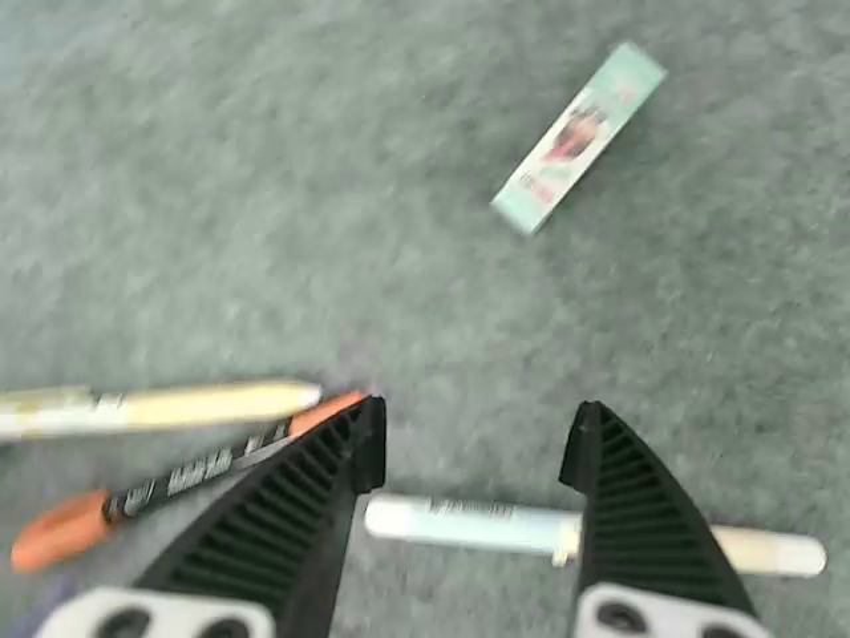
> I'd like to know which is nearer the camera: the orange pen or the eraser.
eraser
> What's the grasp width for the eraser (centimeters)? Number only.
1.6
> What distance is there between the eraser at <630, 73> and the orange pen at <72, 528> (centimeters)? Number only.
23.4
